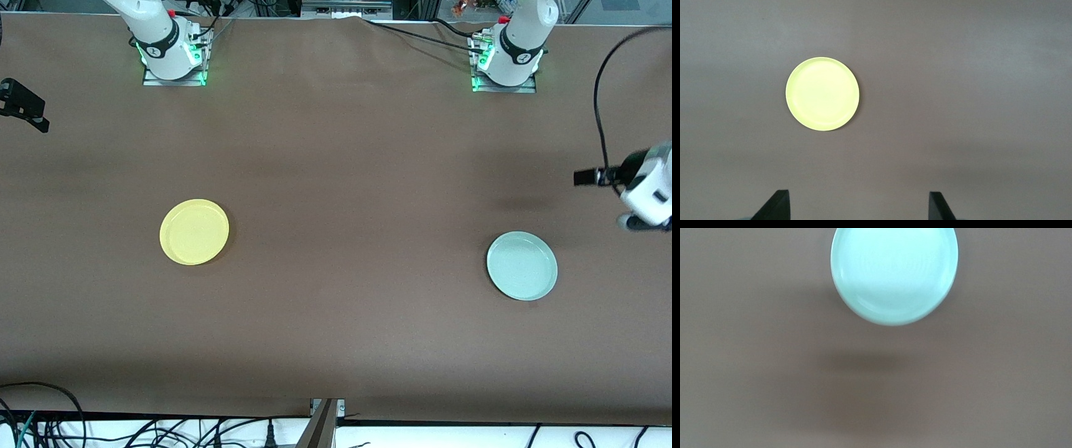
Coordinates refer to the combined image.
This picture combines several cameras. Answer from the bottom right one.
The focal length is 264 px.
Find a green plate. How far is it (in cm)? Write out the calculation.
Pixel: (895, 262)
Edges: (831, 264), (957, 264)
Size in the image = 957 - 831 = 126 px
Physical size: about 18.9 cm
Distance = focal length * physical size / size in the image = 264 * 18.9 / 126 = 39.6 cm
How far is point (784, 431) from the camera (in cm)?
54.9
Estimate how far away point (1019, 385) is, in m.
0.481
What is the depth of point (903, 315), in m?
0.426
